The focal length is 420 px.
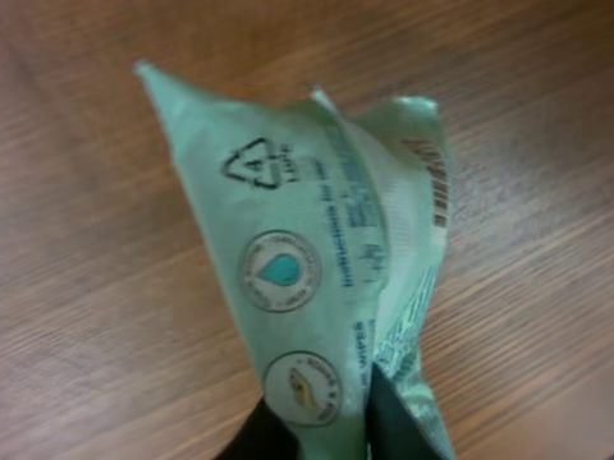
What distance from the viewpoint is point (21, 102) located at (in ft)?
0.423

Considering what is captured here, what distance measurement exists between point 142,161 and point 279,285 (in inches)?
3.94

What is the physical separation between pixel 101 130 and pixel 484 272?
184mm

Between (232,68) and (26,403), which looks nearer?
(232,68)

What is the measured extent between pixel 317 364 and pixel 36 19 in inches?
4.95

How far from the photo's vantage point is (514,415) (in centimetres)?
28.0

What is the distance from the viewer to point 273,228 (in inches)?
2.59

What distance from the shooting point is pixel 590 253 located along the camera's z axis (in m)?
0.230

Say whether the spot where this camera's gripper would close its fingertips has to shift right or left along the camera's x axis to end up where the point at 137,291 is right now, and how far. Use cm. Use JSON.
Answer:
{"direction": "left", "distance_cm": 7.1}

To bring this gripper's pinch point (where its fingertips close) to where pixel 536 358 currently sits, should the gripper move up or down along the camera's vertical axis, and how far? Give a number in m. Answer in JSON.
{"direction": "down", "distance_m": 0.049}

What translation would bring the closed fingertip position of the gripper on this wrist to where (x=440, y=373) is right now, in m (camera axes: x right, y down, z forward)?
(0.072, 0.049, 0.142)

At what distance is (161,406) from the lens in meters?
0.192

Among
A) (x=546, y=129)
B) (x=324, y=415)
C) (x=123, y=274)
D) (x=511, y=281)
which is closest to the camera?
(x=324, y=415)

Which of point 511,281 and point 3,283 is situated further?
point 511,281

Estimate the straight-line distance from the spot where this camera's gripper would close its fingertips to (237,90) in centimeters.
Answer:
10.0

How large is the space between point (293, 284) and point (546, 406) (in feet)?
1.006

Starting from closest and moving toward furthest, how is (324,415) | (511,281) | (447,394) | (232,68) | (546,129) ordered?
(324,415) → (232,68) → (546,129) → (511,281) → (447,394)

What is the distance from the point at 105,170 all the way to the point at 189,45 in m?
0.050

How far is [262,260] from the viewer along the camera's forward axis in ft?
0.215

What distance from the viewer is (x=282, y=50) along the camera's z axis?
0.141m

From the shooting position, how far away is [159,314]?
172 mm

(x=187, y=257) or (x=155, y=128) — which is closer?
(x=155, y=128)

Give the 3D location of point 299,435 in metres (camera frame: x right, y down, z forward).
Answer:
(-0.001, 0.032, 0.066)

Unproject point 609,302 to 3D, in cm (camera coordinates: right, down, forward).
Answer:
(19.6, 4.7, 25.5)

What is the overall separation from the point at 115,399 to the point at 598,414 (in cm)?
34.8

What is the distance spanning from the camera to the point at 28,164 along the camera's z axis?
0.136 meters

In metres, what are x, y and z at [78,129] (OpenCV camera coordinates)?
(-0.072, -0.032, 0.136)
